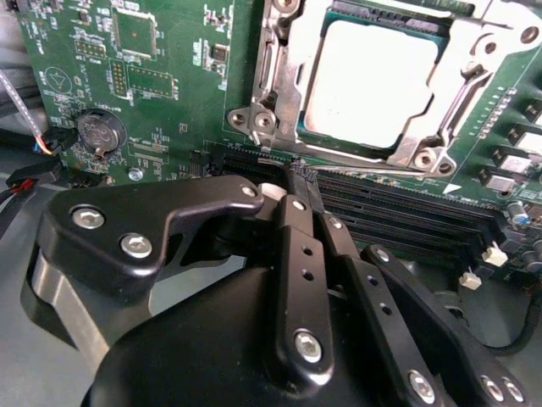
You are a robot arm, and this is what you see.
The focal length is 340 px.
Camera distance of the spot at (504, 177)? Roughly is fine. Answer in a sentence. The spot at (504, 177) lies at roughly 14 centimeters from the camera.
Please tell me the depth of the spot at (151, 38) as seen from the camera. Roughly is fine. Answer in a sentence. The scene depth at the spot at (151, 38) is 13 centimeters.
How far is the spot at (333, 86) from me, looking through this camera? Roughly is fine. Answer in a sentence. The distance from the camera to the spot at (333, 86) comes out to 12 centimeters.
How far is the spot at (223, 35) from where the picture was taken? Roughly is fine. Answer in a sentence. The spot at (223, 35) sits 13 centimeters from the camera.
